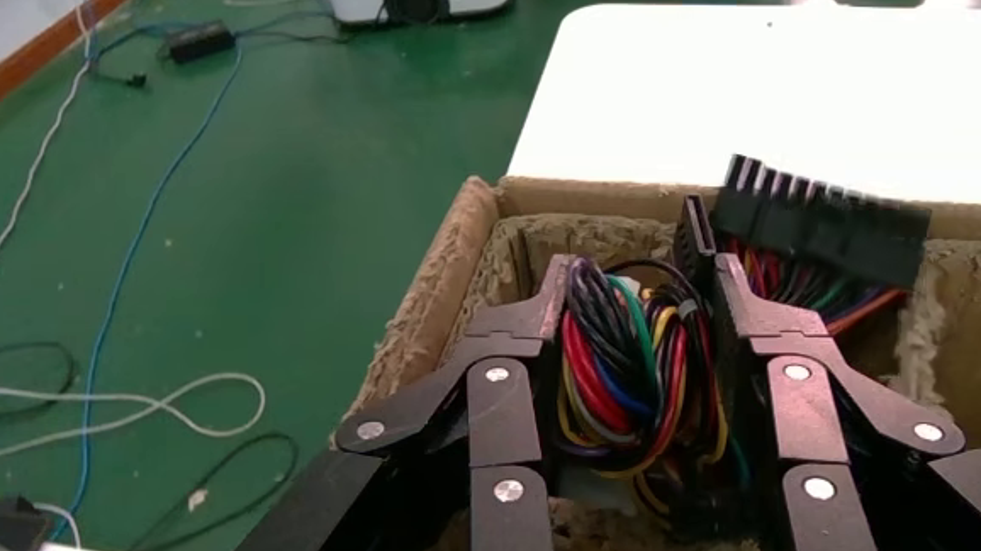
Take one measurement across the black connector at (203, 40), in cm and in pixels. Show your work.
Actual size ≈ 21.1 cm
Edge pixels: (166, 51), (232, 33)
Size in pixels = √((232 − 166)² + (51 − 33)²) = 68 px
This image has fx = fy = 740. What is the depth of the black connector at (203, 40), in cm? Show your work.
Distance = focal length × actual size / size in pixels = 740 × 21.1 / 68 = 229.6 cm
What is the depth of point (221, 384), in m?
1.471
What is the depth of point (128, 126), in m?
2.163
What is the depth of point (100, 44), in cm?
253.6
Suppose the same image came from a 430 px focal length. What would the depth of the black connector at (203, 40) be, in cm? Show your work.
Distance = focal length × actual size / size in pixels = 430 × 21.1 / 68 = 133.4 cm
